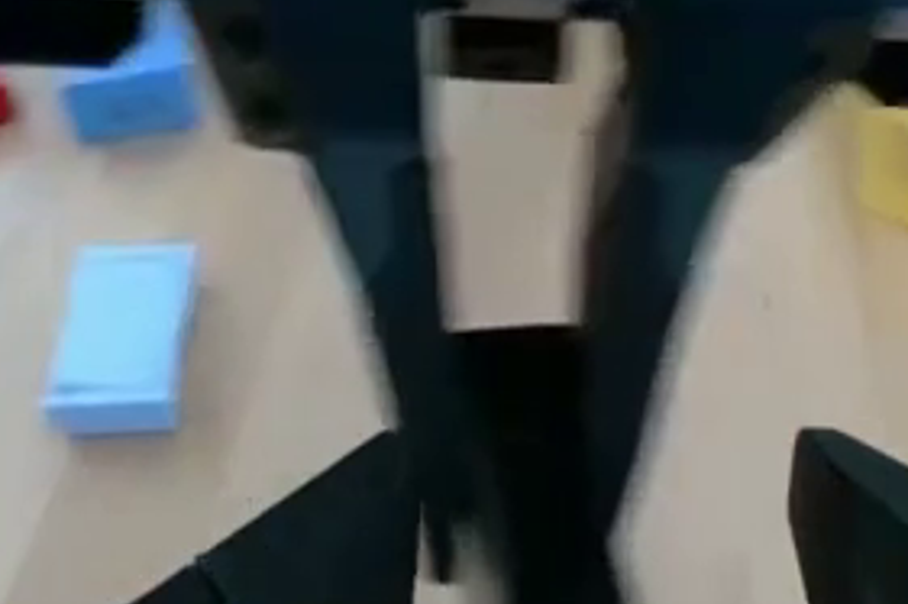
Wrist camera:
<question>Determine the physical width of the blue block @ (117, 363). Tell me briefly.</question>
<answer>The width of the blue block @ (117, 363) is 1.5 inches.</answer>
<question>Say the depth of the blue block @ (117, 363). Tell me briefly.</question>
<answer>The estimated depth of the blue block @ (117, 363) from the camera is 12.0 inches.</answer>
